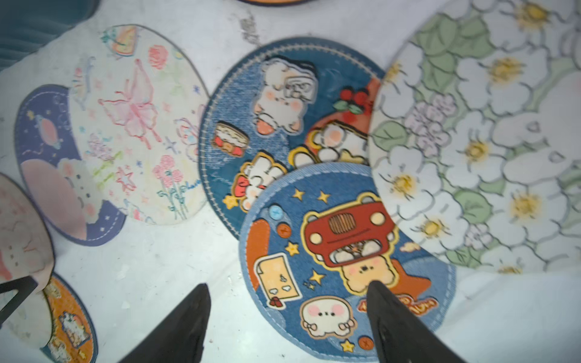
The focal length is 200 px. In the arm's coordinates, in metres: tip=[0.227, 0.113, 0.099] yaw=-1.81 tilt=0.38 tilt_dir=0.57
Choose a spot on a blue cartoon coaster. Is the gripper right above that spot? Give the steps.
Blue cartoon coaster: at (323, 241)
Spot straight below the gripper: (316, 219)
Offset right in the image ≈ 0.007 m
Offset up in the image ≈ -0.018 m
Image right, in the arm's axes = (cos(yaw), sin(yaw)) = (cos(-1.81), sin(-1.81)) = (-0.237, -0.972)
Image up, in the arm's axes = (-sin(yaw), cos(yaw)) = (0.972, -0.237)
Move = offset right · image right + offset up · image up = 0.007 · (-0.237, -0.972) + (-0.018) · (0.972, -0.237) = (-0.019, -0.003) m
New position = tip + move = (0.227, 0.113) + (-0.019, -0.003) = (0.208, 0.110) m
Length of the move = √((-0.019)² + (-0.003)²) = 0.019 m
Lined up (within 0.02 m)? 0.019 < 0.02, so yes
